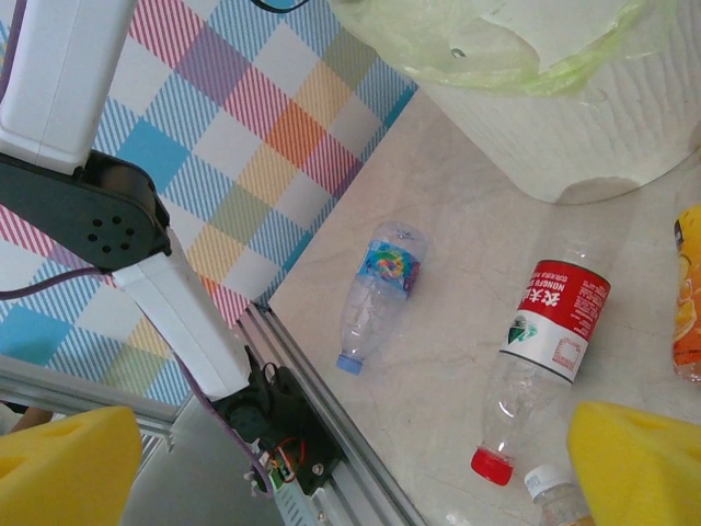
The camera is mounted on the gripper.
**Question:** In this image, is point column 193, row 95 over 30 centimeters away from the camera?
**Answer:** Yes.

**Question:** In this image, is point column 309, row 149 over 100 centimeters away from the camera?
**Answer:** No.

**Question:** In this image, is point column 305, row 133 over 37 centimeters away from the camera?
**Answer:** Yes.

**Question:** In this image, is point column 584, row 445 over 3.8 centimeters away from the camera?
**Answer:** Yes.

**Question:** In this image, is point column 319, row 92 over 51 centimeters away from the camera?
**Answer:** Yes.

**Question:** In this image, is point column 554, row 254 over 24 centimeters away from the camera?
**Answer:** Yes.

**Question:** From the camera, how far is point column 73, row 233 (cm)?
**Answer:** 32.6

